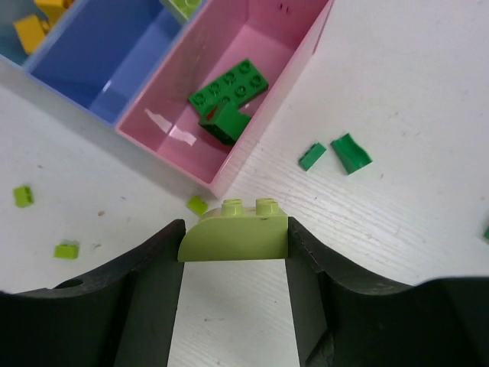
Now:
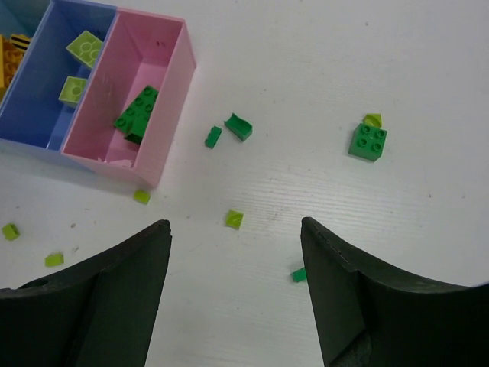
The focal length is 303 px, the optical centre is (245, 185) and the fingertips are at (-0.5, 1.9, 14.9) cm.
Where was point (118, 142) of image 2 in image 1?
[188, 125]
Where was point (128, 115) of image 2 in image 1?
[211, 91]
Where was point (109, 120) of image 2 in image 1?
[185, 91]
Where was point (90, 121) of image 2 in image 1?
[164, 90]
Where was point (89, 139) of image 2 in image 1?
[153, 113]
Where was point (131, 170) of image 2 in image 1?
[206, 183]
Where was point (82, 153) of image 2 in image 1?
[142, 135]
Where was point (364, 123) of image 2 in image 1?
out of view
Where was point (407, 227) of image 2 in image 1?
out of view
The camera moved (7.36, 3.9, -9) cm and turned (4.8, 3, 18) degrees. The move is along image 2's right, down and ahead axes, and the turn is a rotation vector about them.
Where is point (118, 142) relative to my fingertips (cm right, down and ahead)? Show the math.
In image 1: (188, 125)
Lens distortion: small
Corrected for the turn = (188, 125) rotated by (-4.8, -3, -18) degrees = (160, 173)
Parallax in x = 160 − 118 = 42 px
Pixels from centre = 160 − 245 = -85 px
Depth = (focal length × move right − pixels from centre × move ahead) / parallax = (303 × 7.36 − (-85) × (-9)) / 42 = (2230.08 − 765) / 42 = 1465.08 / 42 = 34.9 cm
Right of the camera = (x − centre x) × depth / focal length = (118 − 245) × 34.9 / 303 = -14.6 cm
Down from the camera = (y − centre y) × depth / focal length = (142 − 185) × 34.9 / 303 = -5.0 cm
Offset = (right, down, depth) − fingertips = (-14.6, -5.0, 34.9) − (-0.5, 1.9, 14.9) = (-14.1, -6.9, 20.0) cm
Between the fingers? no
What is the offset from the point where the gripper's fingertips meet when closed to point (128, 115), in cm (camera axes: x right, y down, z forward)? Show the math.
In image 1: (211, 91)
Lens distortion: small
Corrected for the turn = (211, 91) rotated by (-4.8, -3, -18) degrees = (173, 134)
Parallax in x = 173 − 128 = 45 px
Pixels from centre = 173 − 245 = -72 px
Depth = (focal length × move right − pixels from centre × move ahead) / parallax = (303 × 7.36 − (-72) × (-9)) / 45 = (2230.08 − 648) / 45 = 1582.08 / 45 = 35.2 cm
Right of the camera ≈ -13.7 cm
Down from the camera ≈ -8.2 cm
Offset = (right, down, depth) − fingertips = (-13.7, -8.2, 35.2) − (-0.5, 1.9, 14.9) = (-13.2, -10.1, 20.3) cm
Between the fingers? no
